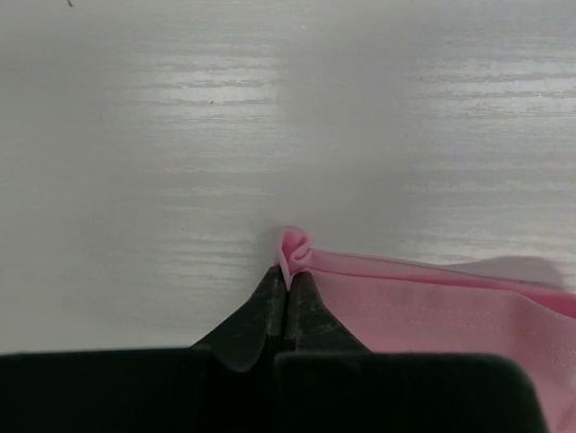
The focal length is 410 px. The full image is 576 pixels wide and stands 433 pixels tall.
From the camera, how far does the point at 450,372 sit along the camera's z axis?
32mm

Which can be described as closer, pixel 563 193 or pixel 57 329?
pixel 563 193

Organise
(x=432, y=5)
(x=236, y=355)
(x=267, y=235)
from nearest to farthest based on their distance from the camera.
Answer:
(x=236, y=355) → (x=432, y=5) → (x=267, y=235)

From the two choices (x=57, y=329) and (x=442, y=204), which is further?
(x=57, y=329)

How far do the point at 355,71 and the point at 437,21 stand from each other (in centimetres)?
2.7

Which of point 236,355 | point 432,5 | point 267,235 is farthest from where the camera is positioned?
point 267,235

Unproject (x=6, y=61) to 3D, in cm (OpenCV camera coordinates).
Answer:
(-8.9, -4.9, 13.6)

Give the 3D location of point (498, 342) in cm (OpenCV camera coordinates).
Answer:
(7.7, 4.6, 14.4)

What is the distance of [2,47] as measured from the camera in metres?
0.135

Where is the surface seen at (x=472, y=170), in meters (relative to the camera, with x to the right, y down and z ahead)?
(0.059, -0.015, 0.130)

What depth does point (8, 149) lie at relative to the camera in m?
0.144

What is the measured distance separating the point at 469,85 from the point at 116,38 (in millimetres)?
109

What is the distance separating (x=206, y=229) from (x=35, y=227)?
0.207 ft

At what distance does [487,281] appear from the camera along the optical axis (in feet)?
0.455

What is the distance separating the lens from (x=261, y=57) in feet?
0.420

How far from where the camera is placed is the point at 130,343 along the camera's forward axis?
159 mm

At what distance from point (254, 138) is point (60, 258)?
0.085 meters

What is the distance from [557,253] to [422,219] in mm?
48

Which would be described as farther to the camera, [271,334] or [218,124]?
[218,124]

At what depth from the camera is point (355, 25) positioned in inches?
4.83

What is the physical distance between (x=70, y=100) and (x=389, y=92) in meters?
0.102

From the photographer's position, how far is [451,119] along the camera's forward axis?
12.7 cm

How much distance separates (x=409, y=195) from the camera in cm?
13.4
